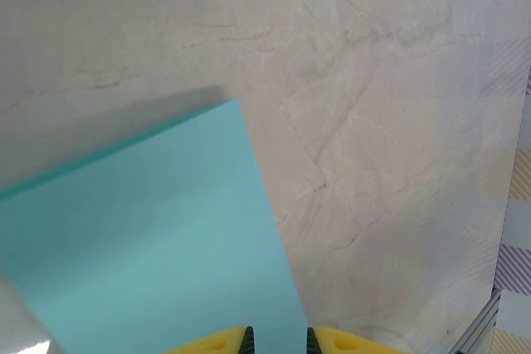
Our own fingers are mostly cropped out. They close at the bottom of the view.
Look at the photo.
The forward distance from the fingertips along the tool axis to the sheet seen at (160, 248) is 3.7 cm.
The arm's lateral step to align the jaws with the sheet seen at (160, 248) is 4.2 cm left.
